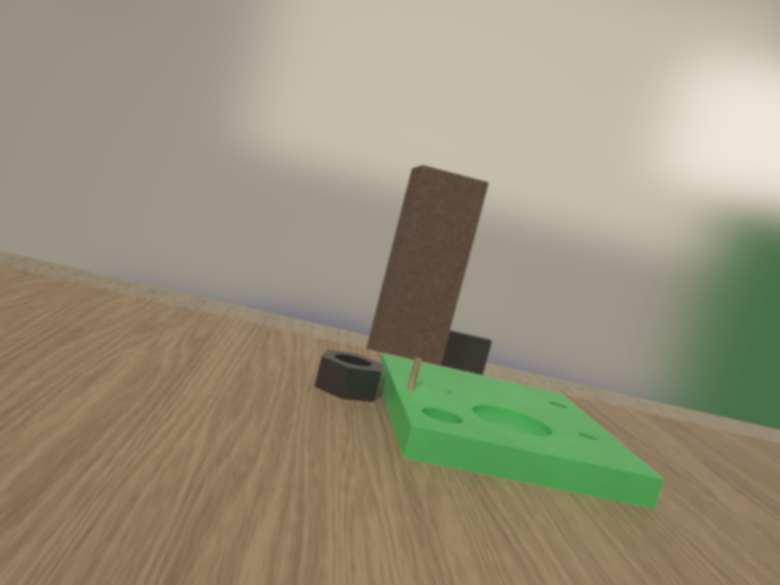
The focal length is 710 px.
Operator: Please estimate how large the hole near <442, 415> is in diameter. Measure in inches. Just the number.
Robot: 0.9
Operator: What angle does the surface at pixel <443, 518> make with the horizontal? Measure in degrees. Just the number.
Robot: 0
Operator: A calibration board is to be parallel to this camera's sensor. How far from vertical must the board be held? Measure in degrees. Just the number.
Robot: 7
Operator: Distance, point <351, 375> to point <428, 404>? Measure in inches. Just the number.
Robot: 2.2
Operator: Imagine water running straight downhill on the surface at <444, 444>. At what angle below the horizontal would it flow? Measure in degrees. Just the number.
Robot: 90
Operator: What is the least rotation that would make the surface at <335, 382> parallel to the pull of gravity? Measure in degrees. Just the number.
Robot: 0
